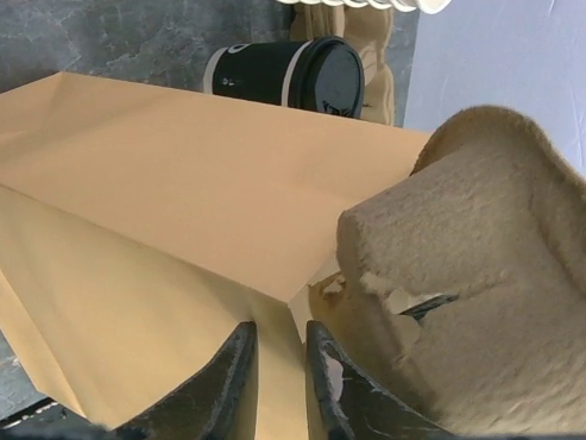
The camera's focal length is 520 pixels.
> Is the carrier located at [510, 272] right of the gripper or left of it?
right
